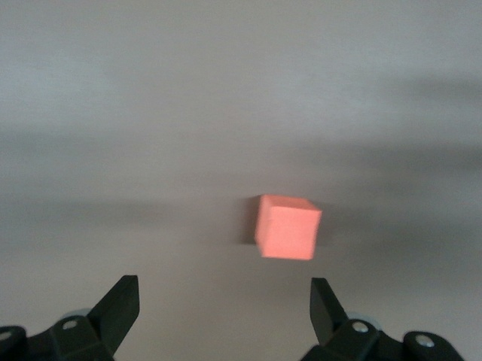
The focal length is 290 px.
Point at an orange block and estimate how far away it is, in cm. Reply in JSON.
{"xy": [288, 219], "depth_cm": 33.7}
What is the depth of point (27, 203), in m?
0.355
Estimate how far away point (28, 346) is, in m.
0.099
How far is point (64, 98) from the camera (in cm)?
33.5
